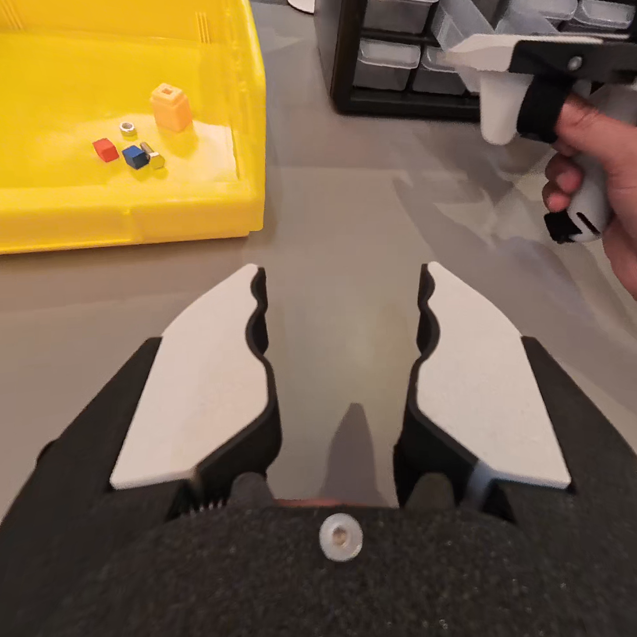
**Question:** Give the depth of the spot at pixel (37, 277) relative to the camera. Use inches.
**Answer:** ~8.1 in

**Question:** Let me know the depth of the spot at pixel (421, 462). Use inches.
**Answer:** ~3.0 in

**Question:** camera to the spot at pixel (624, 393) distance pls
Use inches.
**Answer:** ~8.0 in

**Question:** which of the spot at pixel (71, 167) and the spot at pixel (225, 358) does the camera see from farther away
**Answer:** the spot at pixel (71, 167)

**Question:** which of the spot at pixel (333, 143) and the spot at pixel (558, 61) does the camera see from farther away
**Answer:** the spot at pixel (333, 143)

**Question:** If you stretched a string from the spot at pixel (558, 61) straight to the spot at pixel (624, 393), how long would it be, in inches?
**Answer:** ~7.6 in

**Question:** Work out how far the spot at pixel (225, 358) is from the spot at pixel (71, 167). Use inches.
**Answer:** ~9.5 in

